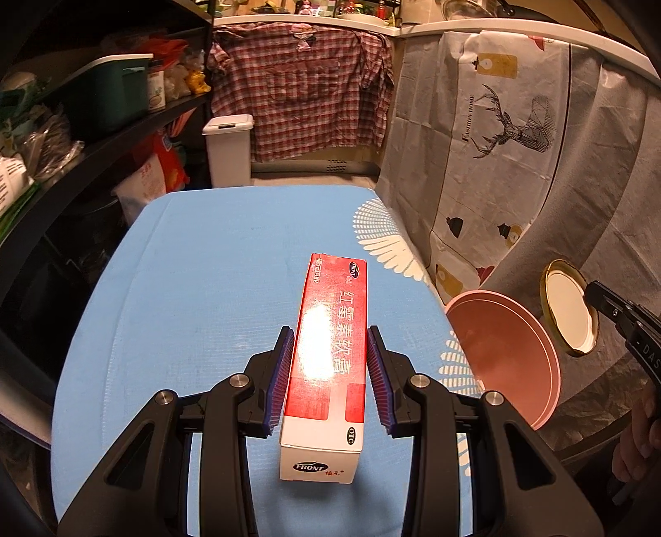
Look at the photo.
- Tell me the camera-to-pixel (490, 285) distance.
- 0.461 m
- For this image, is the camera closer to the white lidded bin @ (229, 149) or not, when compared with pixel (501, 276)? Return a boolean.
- false
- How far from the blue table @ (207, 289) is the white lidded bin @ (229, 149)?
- 0.777 m
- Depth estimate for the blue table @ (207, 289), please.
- 0.274 m
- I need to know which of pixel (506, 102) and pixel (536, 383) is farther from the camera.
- pixel (506, 102)
